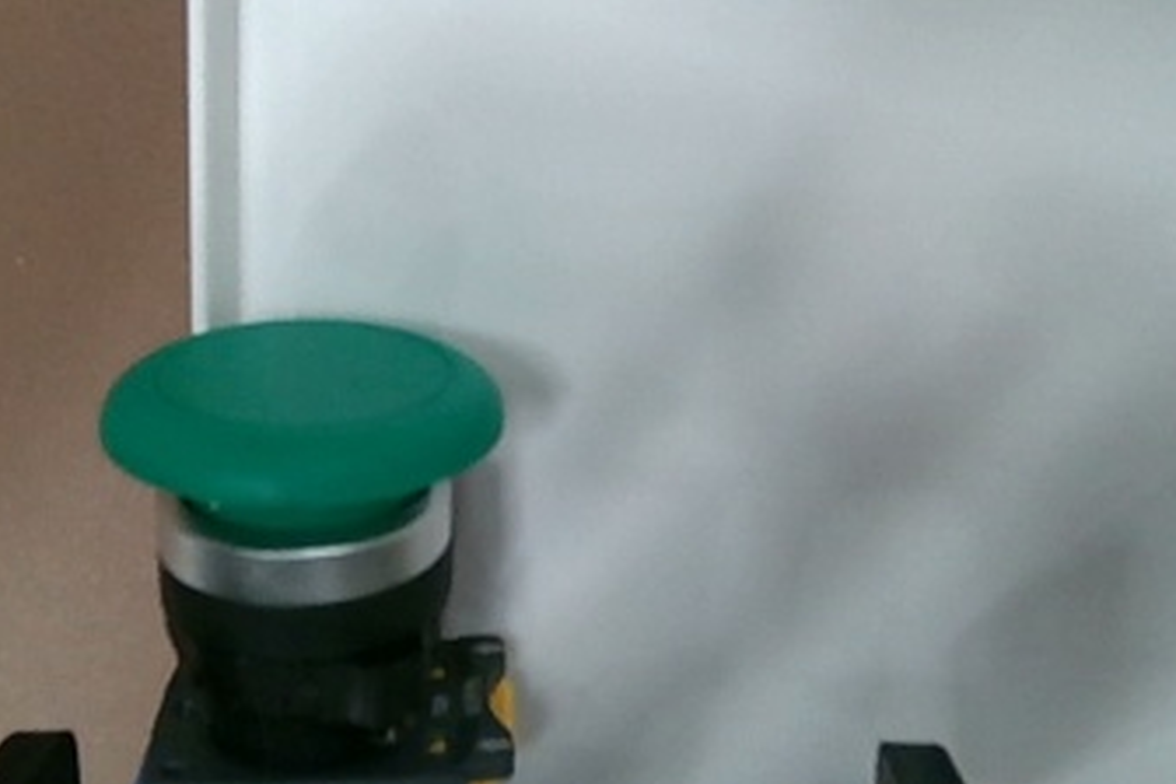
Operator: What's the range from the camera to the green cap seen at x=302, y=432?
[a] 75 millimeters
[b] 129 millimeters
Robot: b
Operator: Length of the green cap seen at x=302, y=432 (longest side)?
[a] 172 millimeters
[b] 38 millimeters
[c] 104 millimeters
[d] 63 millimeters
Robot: b
